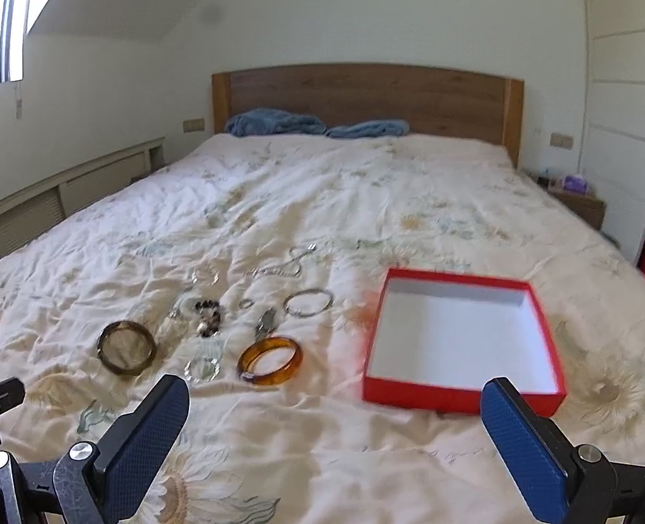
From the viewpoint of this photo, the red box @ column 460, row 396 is 27.7 cm away.
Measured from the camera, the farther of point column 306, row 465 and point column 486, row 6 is point column 486, row 6.
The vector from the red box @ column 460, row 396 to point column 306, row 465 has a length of 15.0 cm.
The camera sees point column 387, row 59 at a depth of 170.4 cm.
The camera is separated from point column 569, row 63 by 143.8 cm.
